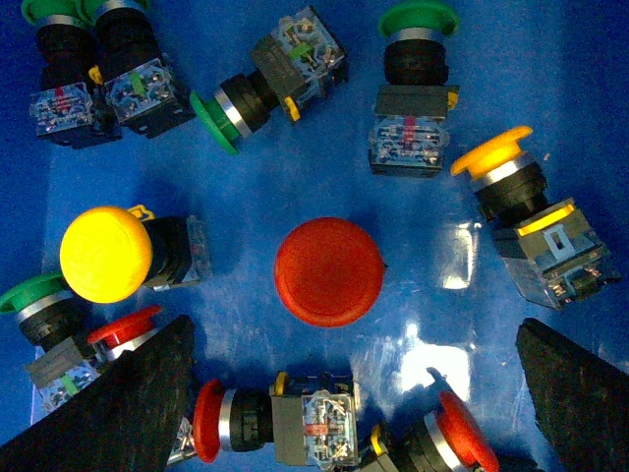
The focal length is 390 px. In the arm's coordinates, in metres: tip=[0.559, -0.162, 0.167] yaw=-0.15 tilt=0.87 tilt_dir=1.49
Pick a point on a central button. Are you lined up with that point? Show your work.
Central button: pixel (327, 270)
Spot straight below the gripper: (342, 353)
Gap right in the picture ~ -0.005 m
Gap up in the picture ~ 0.022 m
Picture right, in the arm's axes = (cos(yaw), sin(yaw)) = (cos(-0.15), sin(-0.15)) = (0.989, -0.149)
Picture up, in the arm's axes = (-sin(yaw), cos(yaw)) = (0.149, 0.989)
Move = gap right * picture right + gap up * picture up = -0.005 * (0.989, -0.149) + 0.022 * (0.149, 0.989) = (-0.002, 0.023) m
New position = tip + move = (0.559, -0.162) + (-0.002, 0.023) = (0.557, -0.139) m
Length of the move = sqrt((-0.002)**2 + 0.023**2) = 0.023 m
Lined up (within 0.02 m)? 0.023 >= 0.02, so no
